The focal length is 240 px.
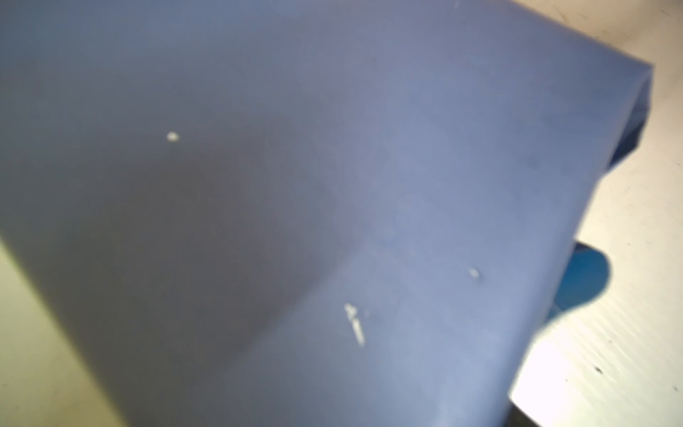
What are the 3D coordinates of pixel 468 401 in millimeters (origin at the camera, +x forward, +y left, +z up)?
(42, -22, -31)

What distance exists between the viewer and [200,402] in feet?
0.123

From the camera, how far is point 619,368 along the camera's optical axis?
0.356ft

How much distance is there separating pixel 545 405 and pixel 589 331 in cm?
4.1

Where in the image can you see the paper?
[333,185]

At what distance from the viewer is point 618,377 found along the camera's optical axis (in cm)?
10.7

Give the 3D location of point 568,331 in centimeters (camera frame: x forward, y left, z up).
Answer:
(11.3, -10.8, -5.3)

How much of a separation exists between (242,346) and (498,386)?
0.047 metres

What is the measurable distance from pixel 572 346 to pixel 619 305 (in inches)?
1.39

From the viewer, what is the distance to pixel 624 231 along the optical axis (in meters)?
0.133

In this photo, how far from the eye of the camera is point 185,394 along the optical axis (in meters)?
0.038

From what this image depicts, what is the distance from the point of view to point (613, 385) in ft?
0.347

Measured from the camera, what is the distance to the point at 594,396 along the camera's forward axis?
104 mm

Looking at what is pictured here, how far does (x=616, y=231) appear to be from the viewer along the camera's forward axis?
0.133 meters
